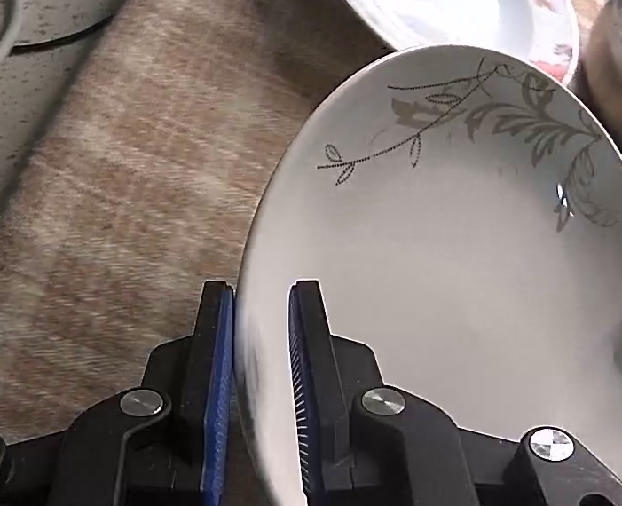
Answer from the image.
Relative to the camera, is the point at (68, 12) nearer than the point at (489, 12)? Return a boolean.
True

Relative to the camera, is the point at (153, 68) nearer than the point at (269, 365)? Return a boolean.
False

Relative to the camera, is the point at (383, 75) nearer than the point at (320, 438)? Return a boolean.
False

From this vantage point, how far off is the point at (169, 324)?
Looks like 7.6 inches.

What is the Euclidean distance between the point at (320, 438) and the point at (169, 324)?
Somewhere around 4.8 inches.

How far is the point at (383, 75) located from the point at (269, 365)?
approx 3.4 inches

